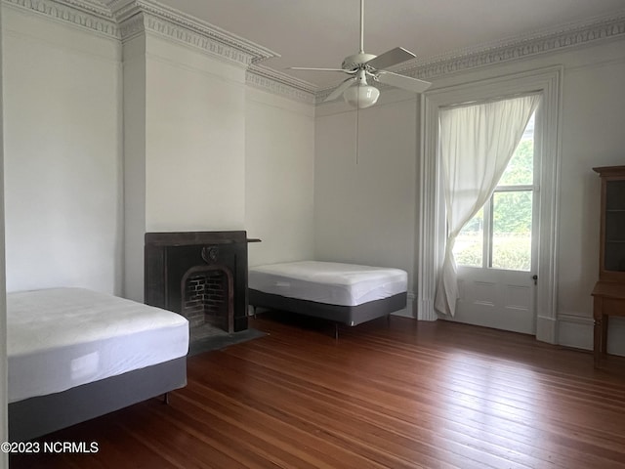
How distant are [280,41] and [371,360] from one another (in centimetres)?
337

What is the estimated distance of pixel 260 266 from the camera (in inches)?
213

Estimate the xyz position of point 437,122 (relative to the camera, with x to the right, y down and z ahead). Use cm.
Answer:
(151, -135, 506)

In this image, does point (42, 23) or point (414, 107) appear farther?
point (414, 107)

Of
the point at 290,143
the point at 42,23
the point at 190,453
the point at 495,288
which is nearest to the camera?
the point at 190,453

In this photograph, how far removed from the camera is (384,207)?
559 centimetres

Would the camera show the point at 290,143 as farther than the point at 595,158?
Yes

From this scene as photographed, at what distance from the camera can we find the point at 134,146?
404cm

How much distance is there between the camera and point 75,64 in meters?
3.81

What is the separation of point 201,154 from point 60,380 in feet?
8.77

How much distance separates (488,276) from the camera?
15.9ft

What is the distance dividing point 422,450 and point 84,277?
3.28m

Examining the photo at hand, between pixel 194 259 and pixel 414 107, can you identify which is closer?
pixel 194 259

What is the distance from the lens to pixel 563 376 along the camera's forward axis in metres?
3.44

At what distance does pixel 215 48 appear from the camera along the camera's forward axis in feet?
14.4

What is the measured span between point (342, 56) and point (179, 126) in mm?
2028

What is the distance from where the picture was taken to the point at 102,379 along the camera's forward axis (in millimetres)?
2404

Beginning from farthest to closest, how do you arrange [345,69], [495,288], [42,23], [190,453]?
[495,288] → [42,23] → [345,69] → [190,453]

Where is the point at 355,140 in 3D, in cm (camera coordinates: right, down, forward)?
(60, -130, 582)

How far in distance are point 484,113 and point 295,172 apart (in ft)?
8.43

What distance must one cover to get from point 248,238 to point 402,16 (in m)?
2.93

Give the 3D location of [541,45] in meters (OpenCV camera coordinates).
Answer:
(2.33, -1.92, 4.28)

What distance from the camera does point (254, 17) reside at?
12.8 feet
